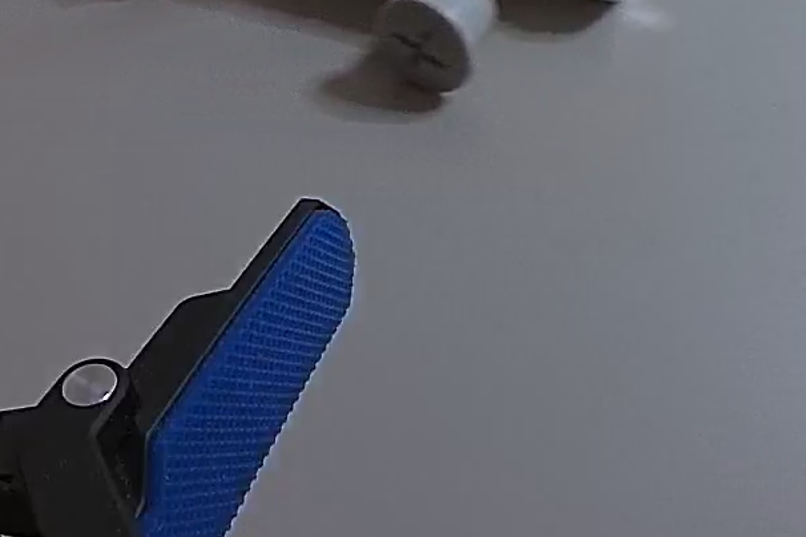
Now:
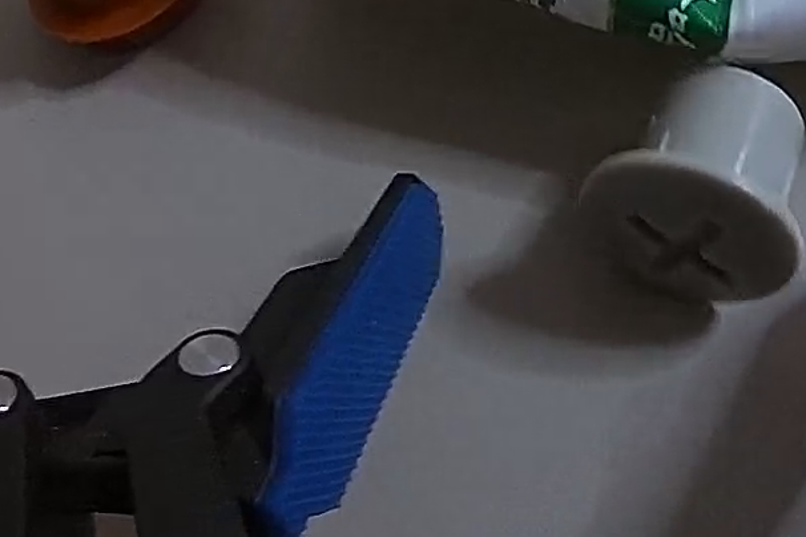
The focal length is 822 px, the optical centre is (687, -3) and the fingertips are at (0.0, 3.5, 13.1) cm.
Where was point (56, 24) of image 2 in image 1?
out of view
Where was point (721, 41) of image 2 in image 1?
out of view
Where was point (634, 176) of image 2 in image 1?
[395, 7]
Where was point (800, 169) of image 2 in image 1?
[494, 27]
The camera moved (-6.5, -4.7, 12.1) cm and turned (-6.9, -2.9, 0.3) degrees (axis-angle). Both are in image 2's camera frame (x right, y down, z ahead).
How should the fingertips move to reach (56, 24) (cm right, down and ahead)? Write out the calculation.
Match in image 1: out of view, so can't triangulate
Depth ≈ 12.4 cm
Right of the camera ≈ -12.2 cm
Down from the camera ≈ 0.5 cm
From the fingertips = (right, down, depth) - fingertips = (-12.2, 0.5, 12.4) - (0.0, 3.5, 13.1) = (-12.2, -3.0, -0.7) cm
Would the fingertips close on that exact spot? no
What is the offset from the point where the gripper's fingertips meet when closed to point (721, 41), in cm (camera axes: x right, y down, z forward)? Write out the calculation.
Match in image 1: out of view, so can't triangulate
Depth ≈ 12.1 cm
Right of the camera = (x - centre x) * depth / focal length = (721 - 687) * 12.1 / 822 = 0.5 cm
Down from the camera = (y - centre y) * depth / focal length = (41 - (-3)) * 12.1 / 822 = 0.6 cm
From the fingertips = (right, down, depth) - fingertips = (0.5, 0.6, 12.1) - (0.0, 3.5, 13.1) = (0.5, -2.9, -1.0) cm
Would the fingertips close on that exact spot? no
